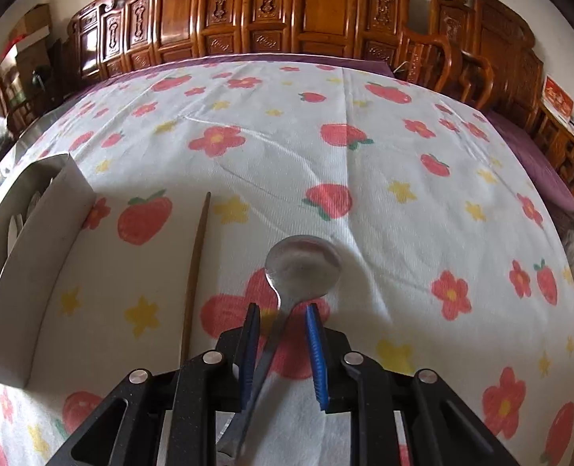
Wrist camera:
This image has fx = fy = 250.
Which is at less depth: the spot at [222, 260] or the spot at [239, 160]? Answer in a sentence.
The nearer one is the spot at [222, 260].

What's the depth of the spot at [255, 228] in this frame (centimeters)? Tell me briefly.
Around 15.9 cm.

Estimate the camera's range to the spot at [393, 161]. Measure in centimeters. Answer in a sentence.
Its depth is about 20.8 cm.

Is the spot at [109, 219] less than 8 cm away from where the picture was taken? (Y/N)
N.

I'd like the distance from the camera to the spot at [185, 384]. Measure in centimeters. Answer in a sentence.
I'd estimate 5.8 cm.

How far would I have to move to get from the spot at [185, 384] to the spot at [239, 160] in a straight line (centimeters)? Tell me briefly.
~17.9 cm

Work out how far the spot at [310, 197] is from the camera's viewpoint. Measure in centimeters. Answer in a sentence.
The camera is 17.7 cm from the spot at [310, 197].

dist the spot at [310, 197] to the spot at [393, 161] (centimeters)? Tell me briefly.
Roughly 9.8 cm.

